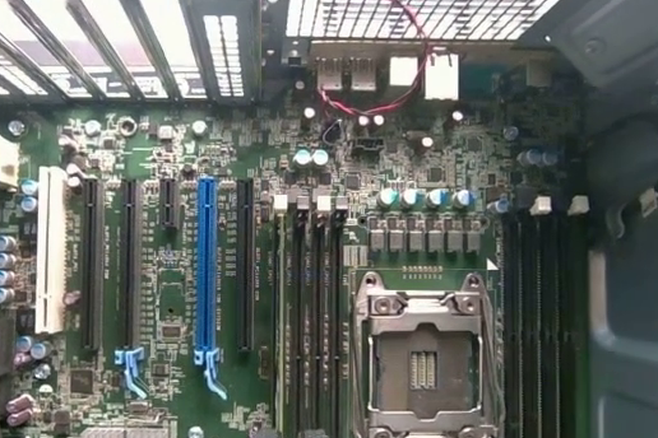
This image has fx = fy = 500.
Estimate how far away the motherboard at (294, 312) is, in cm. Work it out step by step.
Real span ≈ 29.4 cm
Endpoints: (17, 318), (563, 307)
Span in the image = √((563 - 17)² + (318 - 307)²) = 546 px
Distance from the camera = focal length · real span / span in the image = 500 · 29.4 / 546 = 26.9 cm
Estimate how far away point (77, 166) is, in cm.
27.1
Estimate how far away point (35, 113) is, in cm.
27.4
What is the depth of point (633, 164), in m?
0.24
